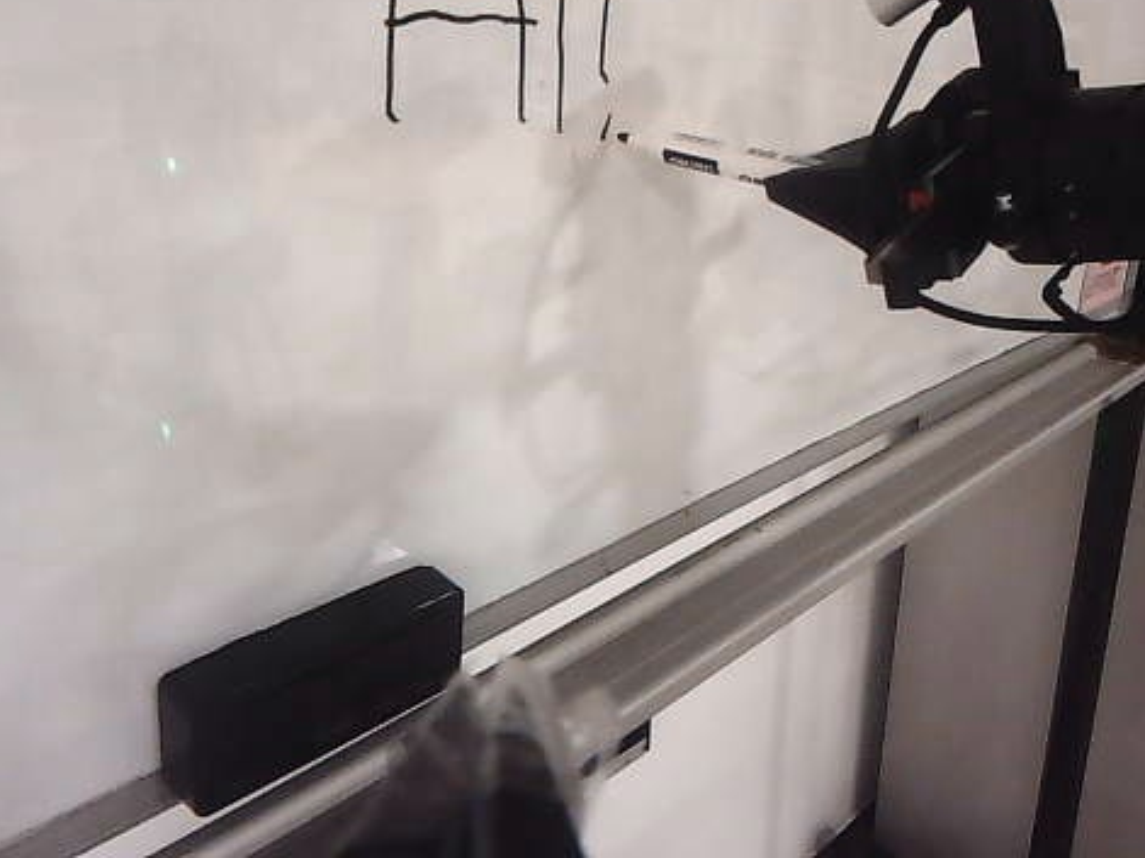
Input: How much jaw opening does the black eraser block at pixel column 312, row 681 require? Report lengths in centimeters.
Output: around 5.6 centimeters
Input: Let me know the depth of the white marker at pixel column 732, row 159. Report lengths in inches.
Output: around 18.8 inches
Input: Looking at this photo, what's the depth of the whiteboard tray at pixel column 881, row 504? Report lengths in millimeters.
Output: around 724 millimeters
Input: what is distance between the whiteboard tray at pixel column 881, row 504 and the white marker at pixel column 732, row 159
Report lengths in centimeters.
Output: around 34.2 centimeters
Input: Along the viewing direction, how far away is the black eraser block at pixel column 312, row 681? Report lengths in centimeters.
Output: around 42.6 centimeters
